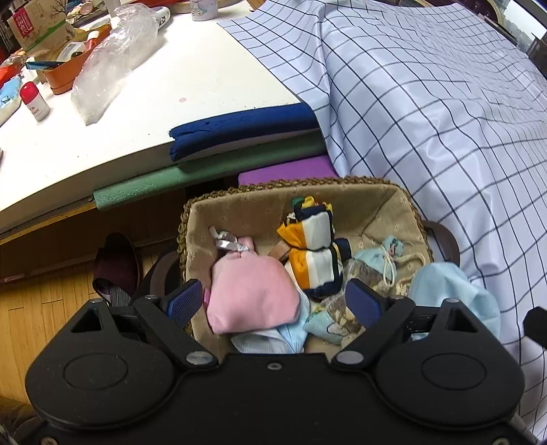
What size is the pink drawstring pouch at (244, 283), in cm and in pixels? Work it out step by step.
Physical size ~ 7.5 cm
Edges: (211, 288), (291, 278)
Size in pixels = sqrt((291 - 211)**2 + (288 - 278)**2) = 81 px
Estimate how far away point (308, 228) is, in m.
0.223
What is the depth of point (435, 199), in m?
0.221
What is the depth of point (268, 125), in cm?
30.6
